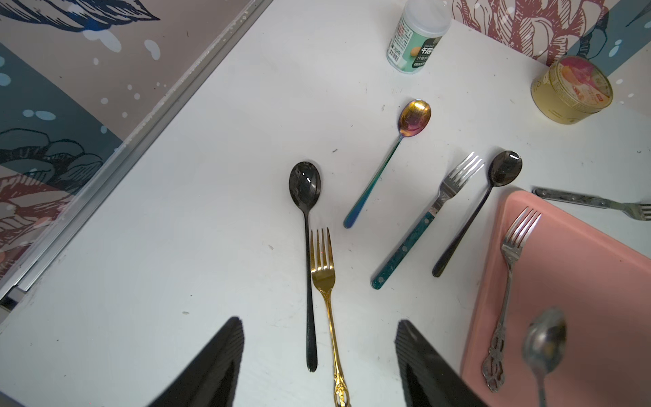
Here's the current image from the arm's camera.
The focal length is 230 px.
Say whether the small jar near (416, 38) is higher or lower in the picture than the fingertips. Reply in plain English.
The small jar near (416, 38) is higher in the picture.
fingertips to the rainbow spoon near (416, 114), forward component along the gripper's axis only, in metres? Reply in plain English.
The along-axis distance from the fingertips to the rainbow spoon near (416, 114) works out to 0.278 metres.
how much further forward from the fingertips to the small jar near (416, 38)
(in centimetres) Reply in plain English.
Only counting the approach direction, the small jar near (416, 38) is forward of the fingertip plane by 31.9 centimetres.
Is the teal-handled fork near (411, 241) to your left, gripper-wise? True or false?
False.
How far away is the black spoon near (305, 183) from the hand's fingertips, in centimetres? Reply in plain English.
The separation between the fingertips and the black spoon near (305, 183) measures 19.0 centimetres.
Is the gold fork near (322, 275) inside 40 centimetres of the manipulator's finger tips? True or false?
True.
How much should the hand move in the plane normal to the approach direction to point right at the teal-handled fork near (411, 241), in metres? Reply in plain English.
To center the teal-handled fork near (411, 241) on the tool axis, the gripper moves 0.109 metres to the right and 0.081 metres down.
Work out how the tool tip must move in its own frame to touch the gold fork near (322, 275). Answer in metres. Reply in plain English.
In the gripper frame, the offset from the fingertips to the gold fork near (322, 275) is 0.001 metres to the right, 0.101 metres down and 0.132 metres forward.
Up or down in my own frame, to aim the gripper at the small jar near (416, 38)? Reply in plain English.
In the tool frame, pointing straight at the small jar near (416, 38) requires the gripper to move up.
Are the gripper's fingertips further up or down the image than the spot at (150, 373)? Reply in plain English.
The gripper's fingertips are further up in the image.
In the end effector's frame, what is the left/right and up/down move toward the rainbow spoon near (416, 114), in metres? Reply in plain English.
Aligning the claw with the rainbow spoon near (416, 114) in the gripper's frame takes 0.135 metres to the right and 0.042 metres up.
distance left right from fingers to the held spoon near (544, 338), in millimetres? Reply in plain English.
Taken left-right from the claw, the held spoon near (544, 338) is located 175 millimetres to the right.
